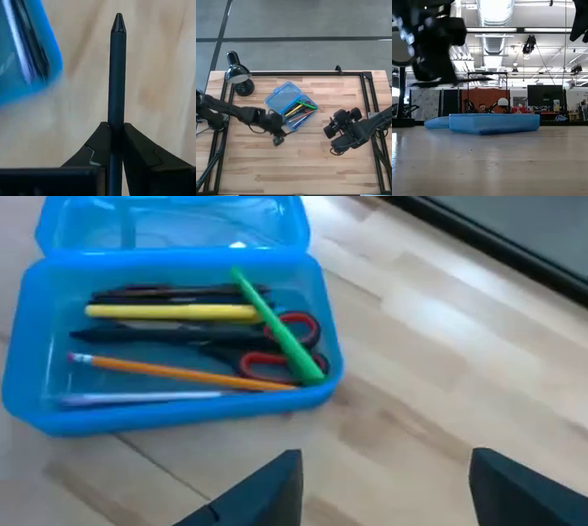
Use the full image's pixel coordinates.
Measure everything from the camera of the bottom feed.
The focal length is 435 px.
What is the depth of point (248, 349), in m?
0.337
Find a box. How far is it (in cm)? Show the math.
Position in the image: (36, 361)
Endpoints: (18, 307), (322, 272)
Size in pixels = √((322 − 18)² + (307 − 272)²) = 306 px
Actual size ≈ 22.7 cm
Depth = focal length × actual size / size in pixels = 435 × 22.7 / 306 = 32.3 cm
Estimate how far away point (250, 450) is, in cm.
31.0
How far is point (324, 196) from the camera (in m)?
0.462
